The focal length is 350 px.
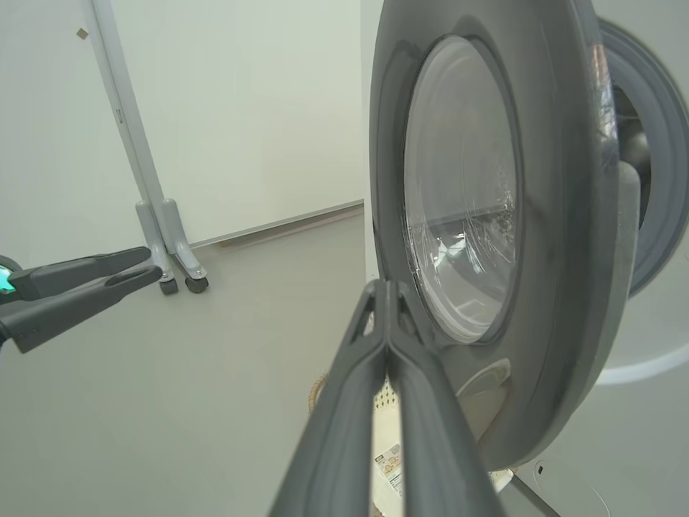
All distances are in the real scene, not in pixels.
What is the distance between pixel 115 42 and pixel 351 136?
65.5 centimetres

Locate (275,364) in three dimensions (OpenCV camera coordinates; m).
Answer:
(-0.166, 0.248, 0.846)

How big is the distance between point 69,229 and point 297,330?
64.8 cm

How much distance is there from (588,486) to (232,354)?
2.518 feet

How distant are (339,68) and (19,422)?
1.188 meters

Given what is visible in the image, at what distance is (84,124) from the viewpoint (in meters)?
0.906

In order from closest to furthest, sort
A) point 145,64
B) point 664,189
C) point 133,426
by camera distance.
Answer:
point 664,189
point 133,426
point 145,64

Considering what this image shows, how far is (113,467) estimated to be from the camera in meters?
0.632

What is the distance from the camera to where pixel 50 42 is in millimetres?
823

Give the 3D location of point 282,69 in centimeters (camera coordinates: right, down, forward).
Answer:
(-17.2, -52.9, 104.1)

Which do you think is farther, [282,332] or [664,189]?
[282,332]

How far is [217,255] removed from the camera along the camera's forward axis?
1.325 meters

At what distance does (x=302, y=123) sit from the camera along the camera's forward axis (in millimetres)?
1126

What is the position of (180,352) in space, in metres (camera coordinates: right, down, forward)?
(-0.413, 0.234, 0.913)

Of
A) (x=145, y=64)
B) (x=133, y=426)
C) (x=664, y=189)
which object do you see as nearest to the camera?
(x=664, y=189)

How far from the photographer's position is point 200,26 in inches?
36.27

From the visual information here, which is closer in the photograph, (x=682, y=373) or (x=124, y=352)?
(x=682, y=373)

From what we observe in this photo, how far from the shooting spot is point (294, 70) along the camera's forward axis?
105.9 cm

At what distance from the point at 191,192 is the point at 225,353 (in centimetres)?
46.9

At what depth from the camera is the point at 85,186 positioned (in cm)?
95.7

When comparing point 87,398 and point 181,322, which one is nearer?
point 87,398

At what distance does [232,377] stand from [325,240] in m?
0.752

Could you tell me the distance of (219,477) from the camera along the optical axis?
0.600 metres
